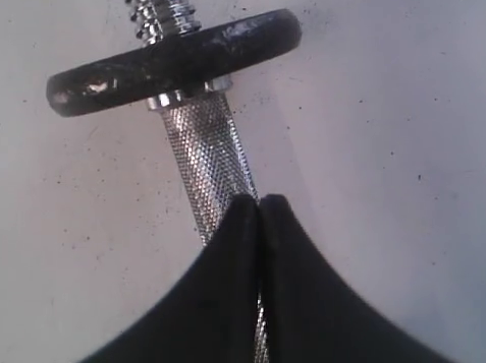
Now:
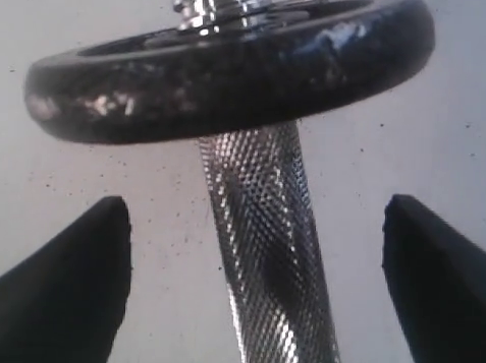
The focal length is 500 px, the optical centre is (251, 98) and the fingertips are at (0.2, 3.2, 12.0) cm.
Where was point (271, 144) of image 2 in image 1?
[209, 112]
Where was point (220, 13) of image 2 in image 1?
[166, 33]
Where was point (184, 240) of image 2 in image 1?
[166, 211]
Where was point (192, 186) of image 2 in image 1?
[166, 170]
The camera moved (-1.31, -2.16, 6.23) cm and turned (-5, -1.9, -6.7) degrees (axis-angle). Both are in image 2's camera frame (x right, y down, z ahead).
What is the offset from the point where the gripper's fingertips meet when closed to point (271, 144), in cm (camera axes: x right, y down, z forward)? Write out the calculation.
Match in image 1: (209, 112)
Lens distortion: small
Without the rotation = (209, 112) rotated by (5, 1.9, 6.7) degrees = (227, 64)
Parallax in y = 64 - 144 = -80 px
Pixels from centre = 64 - 98 = -34 px
Depth = (focal length · move down - pixels from centre · move ahead) / parallax = (500 · (-2.16) - (-34) · 6.23) / (-80) = (-1080 - (-211.82)) / (-80) = -868.18 / (-80) = 10.9 cm
Right of the camera = (x - centre x) · depth / focal length = (271 - 251) · 10.9 / 500 = 0.4 cm
Down from the camera = (y - centre y) · depth / focal length = (144 - 98) · 10.9 / 500 = 1.0 cm
From the fingertips = (right, down, depth) - fingertips = (0.4, 1.0, 10.9) - (0.2, 3.2, 12.0) = (0.2, -2.2, -1.1) cm
Is that point where the fingertips would close? no
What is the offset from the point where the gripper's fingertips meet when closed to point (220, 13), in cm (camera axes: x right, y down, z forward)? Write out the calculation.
Match in image 1: (166, 33)
Lens distortion: small
Without the rotation = (166, 33) rotated by (5, 1.9, 6.7) degrees = (193, -20)
Parallax in y = -20 - 13 = -33 px
Pixels from centre = -20 - 98 = -118 px
Depth = (focal length · move down - pixels from centre · move ahead) / parallax = (500 · (-2.16) - (-118) · 6.23) / (-33) = (-1080 - (-735.14)) / (-33) = -344.86 / (-33) = 10.5 cm
Right of the camera = (x - centre x) · depth / focal length = (220 - 251) · 10.5 / 500 = -0.7 cm
Down from the camera = (y - centre y) · depth / focal length = (13 - 98) · 10.5 / 500 = -1.8 cm
From the fingertips = (right, down, depth) - fingertips = (-0.7, -1.8, 10.5) - (0.2, 3.2, 12.0) = (-0.9, -5.0, -1.5) cm
Is that point where the fingertips would close? no
